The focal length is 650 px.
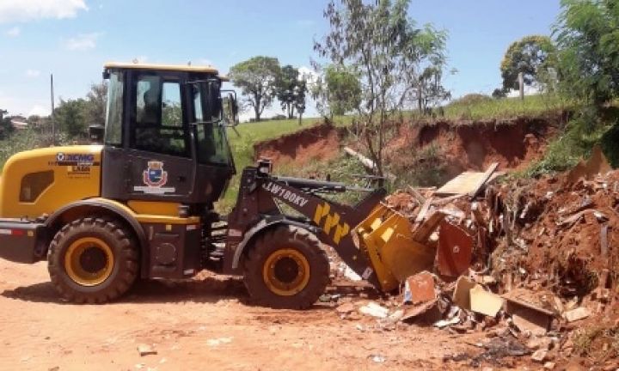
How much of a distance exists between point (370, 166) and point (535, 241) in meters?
11.5

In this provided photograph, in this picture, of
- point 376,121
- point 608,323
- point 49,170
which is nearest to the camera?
point 608,323

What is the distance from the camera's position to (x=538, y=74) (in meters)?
17.3

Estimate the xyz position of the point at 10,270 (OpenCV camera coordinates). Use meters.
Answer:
(-4.63, 1.33, 10.05)

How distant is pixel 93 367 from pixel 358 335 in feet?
8.28

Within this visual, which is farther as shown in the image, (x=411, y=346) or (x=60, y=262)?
(x=60, y=262)

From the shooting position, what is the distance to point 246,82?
195 feet

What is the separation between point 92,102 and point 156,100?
28.7 metres

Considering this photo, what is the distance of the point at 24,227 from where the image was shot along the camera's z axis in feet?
26.4

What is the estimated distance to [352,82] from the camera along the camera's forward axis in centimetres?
1623

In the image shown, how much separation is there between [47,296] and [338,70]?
32.3 ft

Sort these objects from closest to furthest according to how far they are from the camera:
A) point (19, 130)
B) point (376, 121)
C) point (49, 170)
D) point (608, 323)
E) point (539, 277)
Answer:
1. point (608, 323)
2. point (539, 277)
3. point (49, 170)
4. point (376, 121)
5. point (19, 130)

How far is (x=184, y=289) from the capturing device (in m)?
8.71

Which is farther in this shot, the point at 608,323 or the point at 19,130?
the point at 19,130

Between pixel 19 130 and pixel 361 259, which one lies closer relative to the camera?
pixel 361 259

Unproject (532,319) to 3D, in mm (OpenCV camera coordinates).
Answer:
(2179, 1305, 6332)

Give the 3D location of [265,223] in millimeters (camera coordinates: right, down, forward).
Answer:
(-529, 457, 7754)

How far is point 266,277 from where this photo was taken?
7723 mm

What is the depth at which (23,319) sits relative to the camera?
711 cm

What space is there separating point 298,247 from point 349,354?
1993 mm

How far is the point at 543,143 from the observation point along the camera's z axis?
1820 cm

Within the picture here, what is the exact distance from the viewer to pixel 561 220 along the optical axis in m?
7.34

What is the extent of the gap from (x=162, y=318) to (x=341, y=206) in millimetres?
2536
